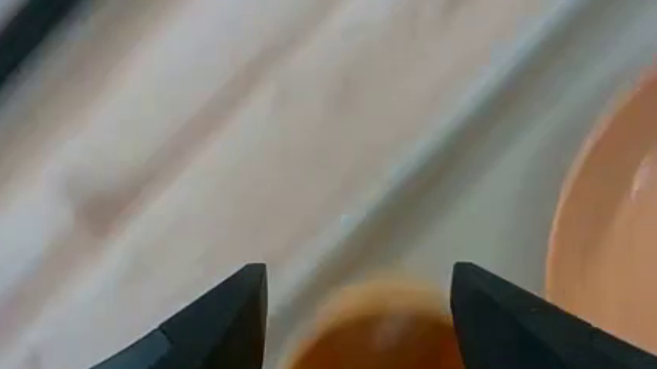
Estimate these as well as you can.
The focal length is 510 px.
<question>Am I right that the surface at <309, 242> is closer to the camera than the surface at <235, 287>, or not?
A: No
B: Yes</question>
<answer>A: No</answer>
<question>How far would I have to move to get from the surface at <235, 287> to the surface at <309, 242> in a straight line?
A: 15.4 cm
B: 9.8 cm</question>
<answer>A: 15.4 cm</answer>
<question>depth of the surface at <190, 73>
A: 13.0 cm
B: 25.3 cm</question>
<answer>B: 25.3 cm</answer>
